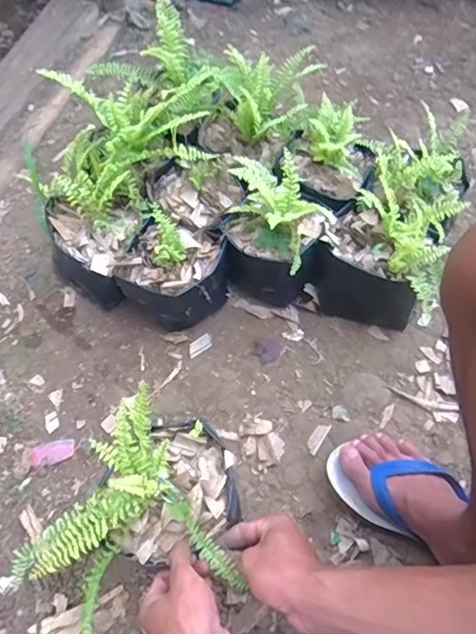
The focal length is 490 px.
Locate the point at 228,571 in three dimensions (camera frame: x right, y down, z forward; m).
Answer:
(-0.009, 0.247, 0.476)

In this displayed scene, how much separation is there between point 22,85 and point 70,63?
12.8 cm

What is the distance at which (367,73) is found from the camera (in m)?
1.119

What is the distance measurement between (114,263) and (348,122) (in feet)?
1.378

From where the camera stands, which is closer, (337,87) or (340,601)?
(340,601)

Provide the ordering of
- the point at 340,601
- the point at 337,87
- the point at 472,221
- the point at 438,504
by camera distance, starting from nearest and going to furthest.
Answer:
the point at 340,601, the point at 438,504, the point at 472,221, the point at 337,87

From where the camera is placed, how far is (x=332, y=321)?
2.574 feet

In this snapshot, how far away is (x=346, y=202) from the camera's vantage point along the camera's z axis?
0.759 m

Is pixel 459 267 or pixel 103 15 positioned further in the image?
pixel 103 15

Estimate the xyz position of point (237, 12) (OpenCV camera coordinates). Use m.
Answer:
(-0.001, -0.767, 1.237)

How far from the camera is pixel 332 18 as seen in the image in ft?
4.037

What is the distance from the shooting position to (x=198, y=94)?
84.7 cm

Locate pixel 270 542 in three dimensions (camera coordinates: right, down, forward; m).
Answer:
(0.031, 0.212, 0.461)

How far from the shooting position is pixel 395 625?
370 millimetres

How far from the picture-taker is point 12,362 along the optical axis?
79.4 centimetres

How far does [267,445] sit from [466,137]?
2.383 feet

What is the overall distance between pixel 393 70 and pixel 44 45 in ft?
2.608

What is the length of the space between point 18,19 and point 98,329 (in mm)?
1022

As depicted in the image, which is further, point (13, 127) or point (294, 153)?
point (13, 127)

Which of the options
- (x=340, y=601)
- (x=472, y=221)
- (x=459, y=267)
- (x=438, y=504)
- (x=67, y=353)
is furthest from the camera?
(x=472, y=221)

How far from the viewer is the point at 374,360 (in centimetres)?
73.8

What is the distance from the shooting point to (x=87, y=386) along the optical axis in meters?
0.758

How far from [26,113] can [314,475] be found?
92.0 cm
